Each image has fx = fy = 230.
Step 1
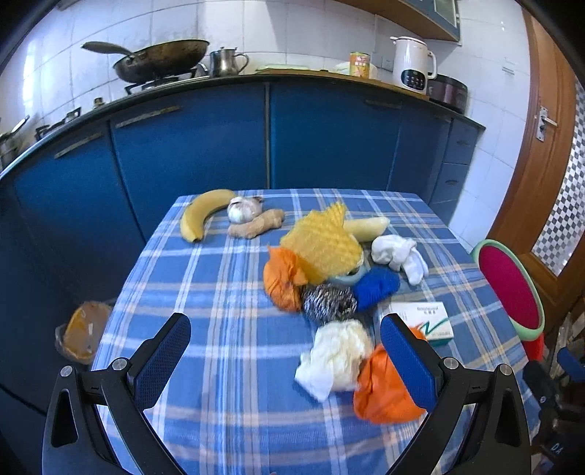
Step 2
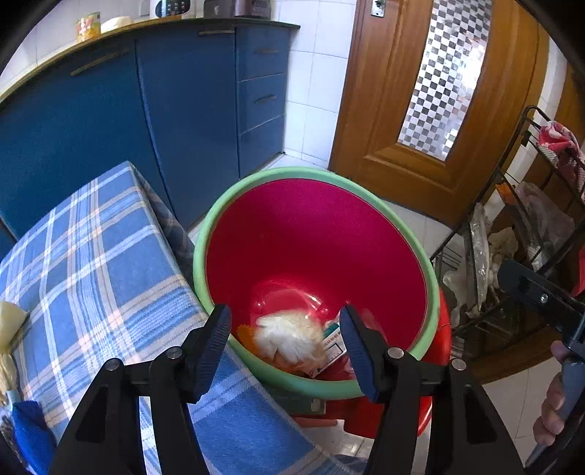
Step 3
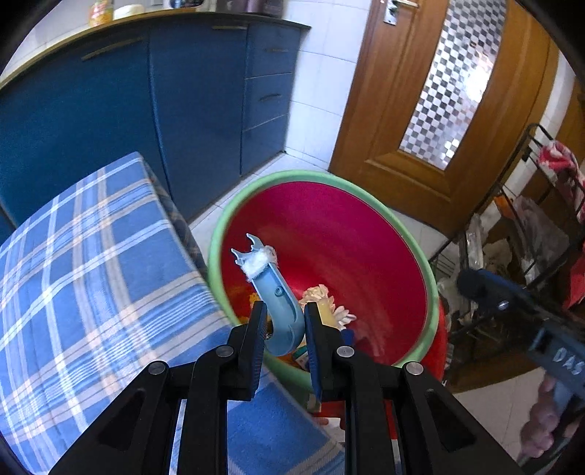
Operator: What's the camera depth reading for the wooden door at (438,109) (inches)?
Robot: approximately 25.0 in
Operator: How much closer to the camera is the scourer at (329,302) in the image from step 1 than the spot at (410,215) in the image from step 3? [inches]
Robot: 33.8 in
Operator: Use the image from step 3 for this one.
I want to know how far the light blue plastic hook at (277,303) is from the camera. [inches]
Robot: approximately 5.2 in
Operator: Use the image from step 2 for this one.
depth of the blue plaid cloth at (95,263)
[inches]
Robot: approximately 6.0 in
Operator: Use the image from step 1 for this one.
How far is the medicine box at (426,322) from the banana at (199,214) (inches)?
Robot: approximately 13.8 in
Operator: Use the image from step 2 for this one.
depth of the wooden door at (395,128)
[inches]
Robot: approximately 30.8 in
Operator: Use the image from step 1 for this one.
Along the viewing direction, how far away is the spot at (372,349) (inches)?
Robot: approximately 6.2 in
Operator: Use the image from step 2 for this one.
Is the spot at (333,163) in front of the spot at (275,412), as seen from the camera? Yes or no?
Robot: no
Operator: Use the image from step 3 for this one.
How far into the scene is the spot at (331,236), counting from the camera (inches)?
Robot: approximately 13.3 in
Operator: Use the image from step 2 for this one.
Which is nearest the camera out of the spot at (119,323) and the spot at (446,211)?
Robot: the spot at (119,323)
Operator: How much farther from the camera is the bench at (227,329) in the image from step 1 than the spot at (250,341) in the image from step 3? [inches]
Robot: 5.2 in
